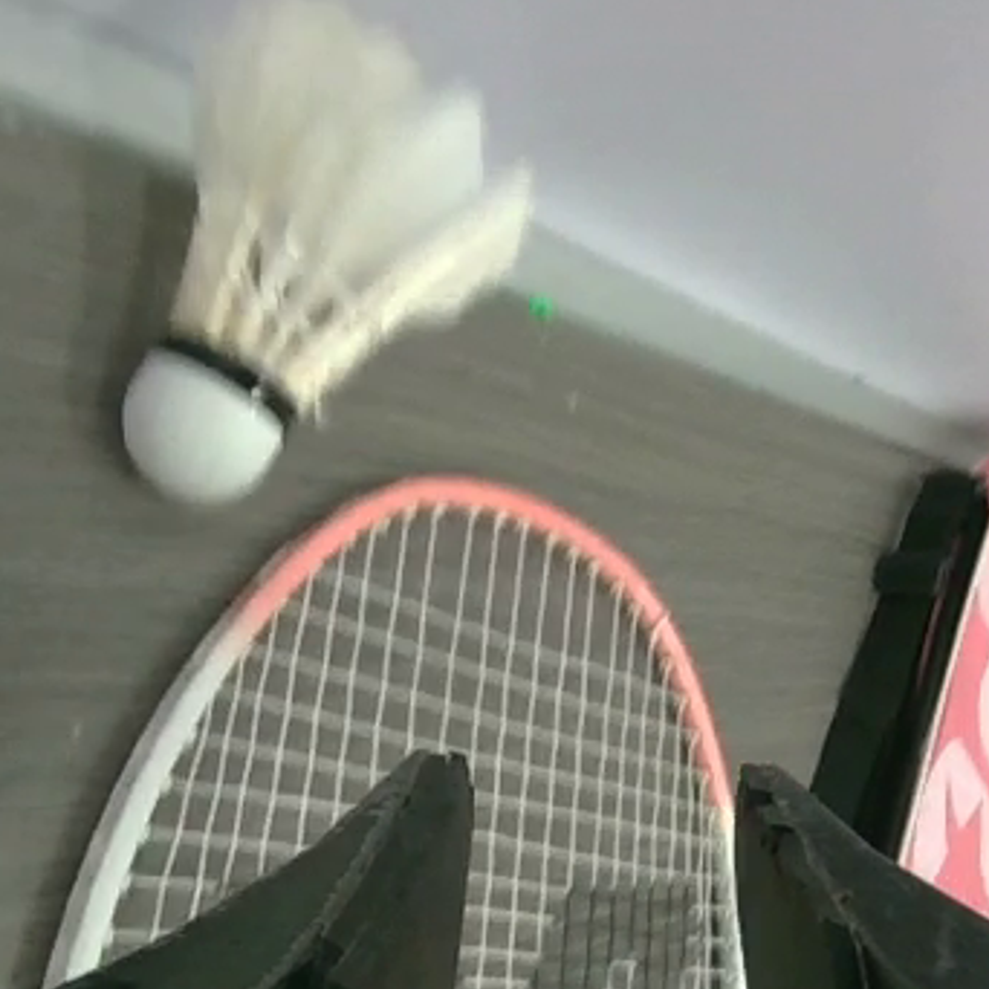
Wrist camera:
**Question:** Please report the left/right offset of the shuttlecock at pixel <296, 108> from the gripper. [mm] Count right as positive.
**Answer:** -61

**Question:** Say the depth of the shuttlecock at pixel <296, 108>. [mm]
**Answer:** 225

